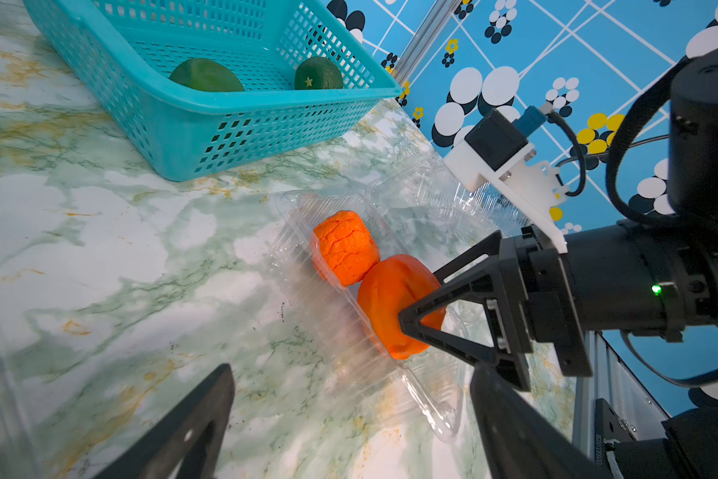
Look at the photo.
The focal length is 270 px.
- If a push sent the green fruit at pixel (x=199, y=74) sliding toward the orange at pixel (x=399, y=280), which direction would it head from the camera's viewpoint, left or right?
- Right.
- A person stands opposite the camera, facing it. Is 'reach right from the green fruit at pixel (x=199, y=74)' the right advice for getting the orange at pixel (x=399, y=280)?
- No.
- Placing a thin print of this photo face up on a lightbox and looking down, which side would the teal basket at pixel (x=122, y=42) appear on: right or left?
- Left.
